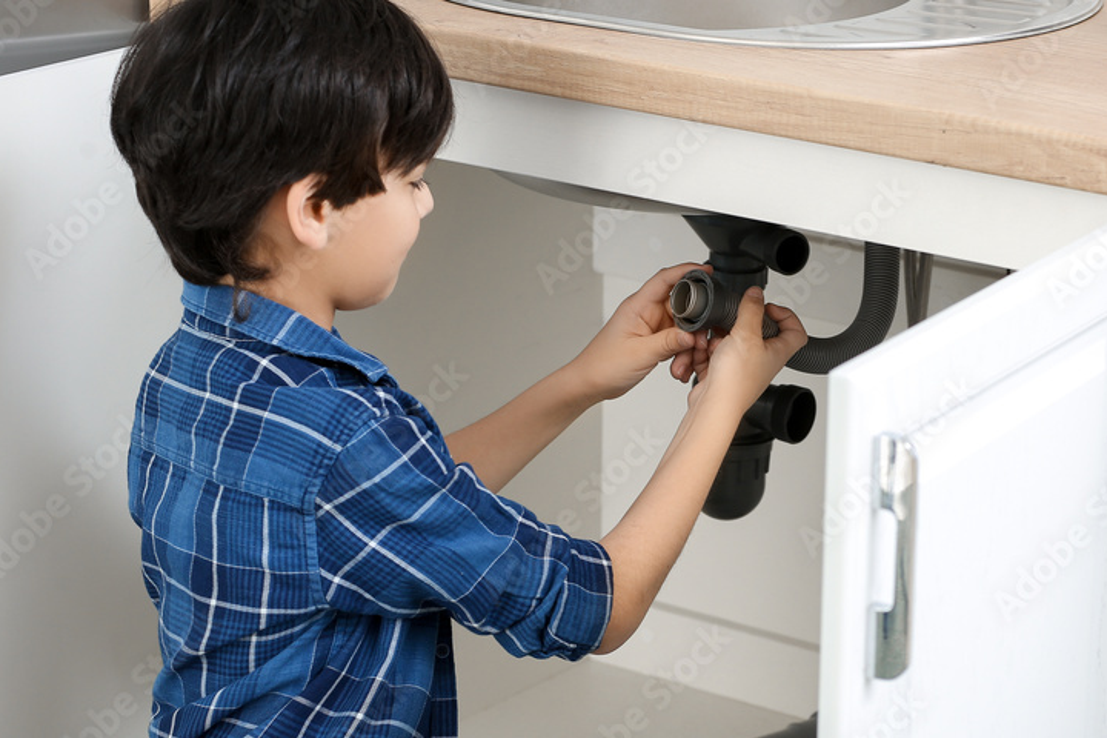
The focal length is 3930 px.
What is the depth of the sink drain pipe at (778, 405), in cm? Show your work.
Endpoints: (727, 215), (727, 521)
Actual span ≈ 21.7 cm
Apparent span = 521 - 215 = 306 px
Distance = focal length · actual span / apparent span = 3930 · 21.7 / 306 = 278.7 cm
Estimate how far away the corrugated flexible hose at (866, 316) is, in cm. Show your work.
Endpoints: (898, 248), (816, 374)
Actual span ≈ 11.0 cm
Apparent span = √((898 - 816)² + (374 - 248)²) = 150 px
Distance = focal length · actual span / apparent span = 3930 · 11.0 / 150 = 288.2 cm
